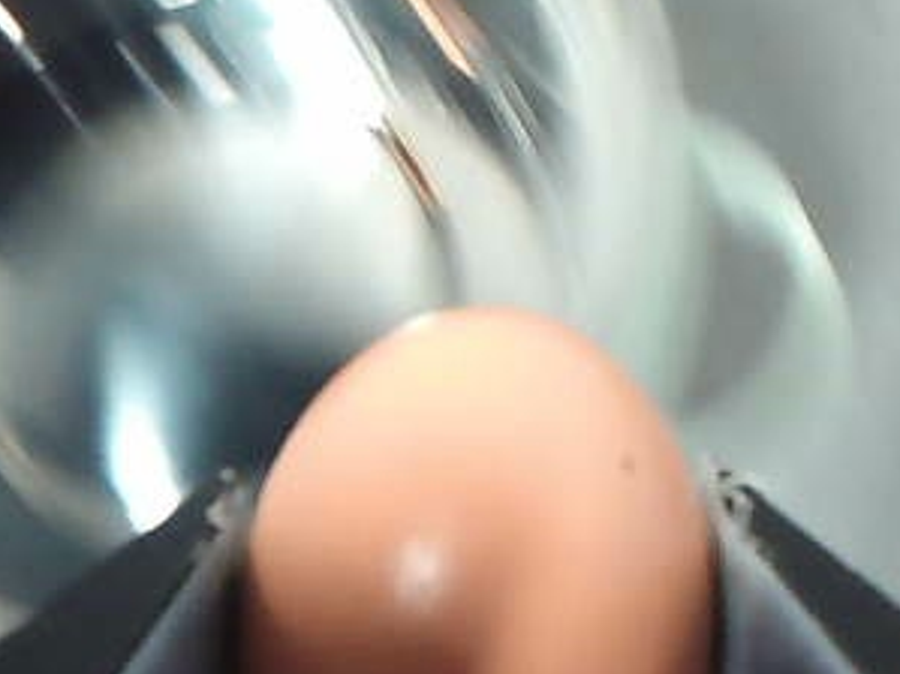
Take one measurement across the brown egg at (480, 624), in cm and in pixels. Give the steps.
Actual size ≈ 3.9 cm
Opposite edges: (242, 624), (711, 624)
Size in the image = 711 - 242 = 469 px
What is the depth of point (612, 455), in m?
0.11
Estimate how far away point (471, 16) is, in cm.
31.0
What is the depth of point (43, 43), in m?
0.34
